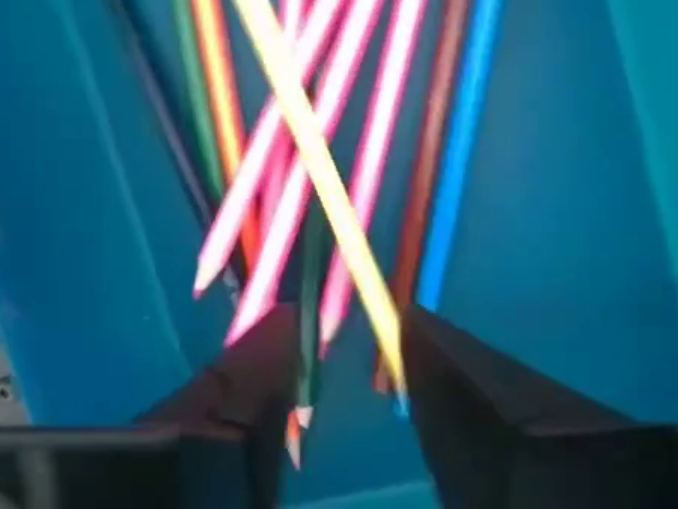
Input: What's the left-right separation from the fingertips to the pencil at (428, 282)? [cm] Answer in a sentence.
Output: The off-center distance of the pencil at (428, 282) from the gripper centerline is 3.0 cm right.
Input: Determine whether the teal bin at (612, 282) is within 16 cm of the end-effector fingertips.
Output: Yes.
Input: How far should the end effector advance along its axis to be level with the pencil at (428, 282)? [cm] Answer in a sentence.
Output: The pencil at (428, 282) lies ahead of the gripper tips, along the gripper axis, by 4.9 cm.
